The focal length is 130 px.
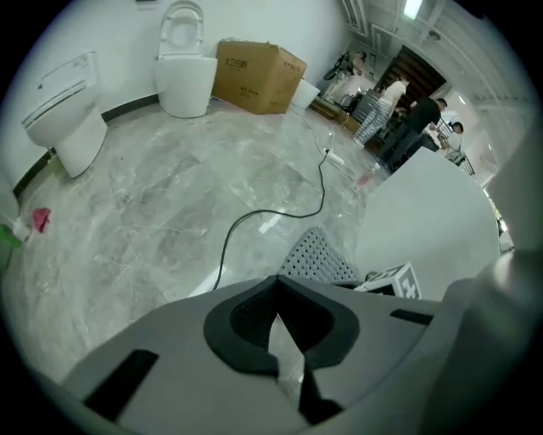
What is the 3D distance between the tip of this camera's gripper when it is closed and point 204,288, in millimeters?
317

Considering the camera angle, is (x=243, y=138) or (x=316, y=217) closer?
(x=316, y=217)

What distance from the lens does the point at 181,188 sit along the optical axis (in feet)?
1.414

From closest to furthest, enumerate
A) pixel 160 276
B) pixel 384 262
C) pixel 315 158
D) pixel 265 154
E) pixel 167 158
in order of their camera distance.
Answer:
pixel 160 276 → pixel 384 262 → pixel 167 158 → pixel 265 154 → pixel 315 158

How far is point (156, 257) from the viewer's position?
0.292 meters

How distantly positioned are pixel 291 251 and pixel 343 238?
11.94 inches

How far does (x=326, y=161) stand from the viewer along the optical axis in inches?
37.05

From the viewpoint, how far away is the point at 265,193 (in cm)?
55.3

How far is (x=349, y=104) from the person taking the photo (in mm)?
2378

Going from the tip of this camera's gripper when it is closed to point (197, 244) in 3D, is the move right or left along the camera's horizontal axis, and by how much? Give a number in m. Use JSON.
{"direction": "left", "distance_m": 0.242}

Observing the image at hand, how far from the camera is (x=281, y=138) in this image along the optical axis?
2.972ft

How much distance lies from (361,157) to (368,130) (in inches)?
33.81

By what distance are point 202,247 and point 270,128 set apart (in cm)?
101.5

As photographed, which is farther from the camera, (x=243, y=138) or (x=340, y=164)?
(x=340, y=164)

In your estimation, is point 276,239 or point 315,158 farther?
point 315,158

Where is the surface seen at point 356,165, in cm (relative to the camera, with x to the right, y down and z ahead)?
(91.3, -53.4, 121.0)

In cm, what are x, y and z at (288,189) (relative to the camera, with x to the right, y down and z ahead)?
(7.7, -12.3, 61.8)

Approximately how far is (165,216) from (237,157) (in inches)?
17.05

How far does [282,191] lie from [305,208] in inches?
5.36

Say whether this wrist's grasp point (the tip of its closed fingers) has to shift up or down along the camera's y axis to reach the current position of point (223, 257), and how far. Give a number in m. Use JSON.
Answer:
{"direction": "down", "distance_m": 0.077}

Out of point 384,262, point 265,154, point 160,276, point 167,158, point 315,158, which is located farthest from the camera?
point 315,158

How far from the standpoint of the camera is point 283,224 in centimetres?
49.9

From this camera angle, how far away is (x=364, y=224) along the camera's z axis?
666 millimetres

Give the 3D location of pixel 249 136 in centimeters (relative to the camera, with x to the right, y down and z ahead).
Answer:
(-16.1, -51.7, 77.1)

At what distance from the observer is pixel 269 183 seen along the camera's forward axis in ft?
1.941

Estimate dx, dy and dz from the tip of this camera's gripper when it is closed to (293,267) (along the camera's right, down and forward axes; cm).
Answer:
(6.3, 12.8, 30.6)

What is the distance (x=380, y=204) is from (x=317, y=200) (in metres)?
0.431
